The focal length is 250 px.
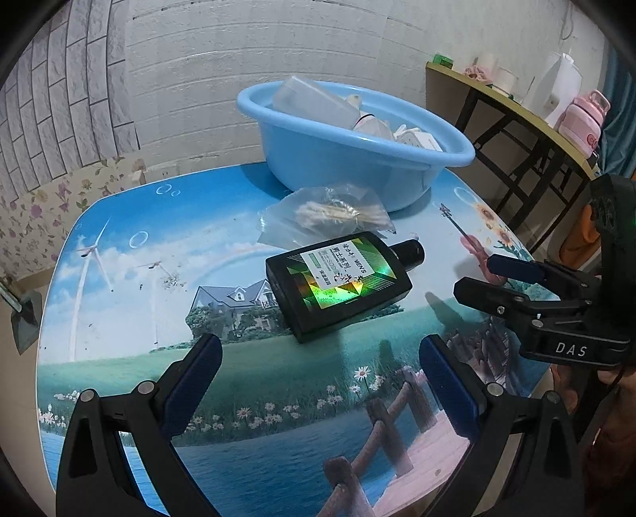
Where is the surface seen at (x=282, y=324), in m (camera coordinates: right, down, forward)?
(-0.024, 0.038, 0.155)

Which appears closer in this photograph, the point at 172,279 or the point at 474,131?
the point at 172,279

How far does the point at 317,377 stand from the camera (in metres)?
0.136

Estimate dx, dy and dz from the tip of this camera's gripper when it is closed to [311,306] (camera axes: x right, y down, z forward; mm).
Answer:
(-4, -11, 9)

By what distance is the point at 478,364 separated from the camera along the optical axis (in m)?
0.150

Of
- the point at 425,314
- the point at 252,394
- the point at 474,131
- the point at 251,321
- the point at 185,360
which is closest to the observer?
the point at 185,360

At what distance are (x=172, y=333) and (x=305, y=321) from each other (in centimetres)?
9.2

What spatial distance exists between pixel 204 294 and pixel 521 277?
26.4cm

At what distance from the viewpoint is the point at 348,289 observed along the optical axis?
6.00 inches

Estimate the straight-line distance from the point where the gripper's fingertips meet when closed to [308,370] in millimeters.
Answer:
30

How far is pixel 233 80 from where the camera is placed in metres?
0.470

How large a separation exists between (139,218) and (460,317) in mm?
318

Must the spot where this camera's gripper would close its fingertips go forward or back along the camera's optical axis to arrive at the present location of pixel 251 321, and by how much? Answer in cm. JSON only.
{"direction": "forward", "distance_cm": 2.3}

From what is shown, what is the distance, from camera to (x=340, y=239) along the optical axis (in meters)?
0.179

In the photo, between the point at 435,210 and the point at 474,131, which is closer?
the point at 435,210

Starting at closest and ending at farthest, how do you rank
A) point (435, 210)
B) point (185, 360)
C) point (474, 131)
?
point (185, 360), point (435, 210), point (474, 131)

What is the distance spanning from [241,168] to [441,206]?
0.842ft

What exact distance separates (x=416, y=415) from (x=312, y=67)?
74.7cm

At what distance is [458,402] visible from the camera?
0.210 feet

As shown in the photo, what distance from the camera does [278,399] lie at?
0.409 feet

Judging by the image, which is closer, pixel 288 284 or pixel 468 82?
pixel 288 284

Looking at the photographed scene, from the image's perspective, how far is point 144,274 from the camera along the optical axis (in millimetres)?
161

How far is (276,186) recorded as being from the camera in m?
0.253

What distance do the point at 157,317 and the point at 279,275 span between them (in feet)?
0.313

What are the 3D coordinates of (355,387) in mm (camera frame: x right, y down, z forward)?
(22, 74, 135)

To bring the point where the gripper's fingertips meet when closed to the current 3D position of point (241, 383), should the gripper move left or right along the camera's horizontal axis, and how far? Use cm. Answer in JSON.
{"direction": "left", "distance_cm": 4.6}

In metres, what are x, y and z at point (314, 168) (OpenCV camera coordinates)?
(-0.004, -0.078, 0.184)
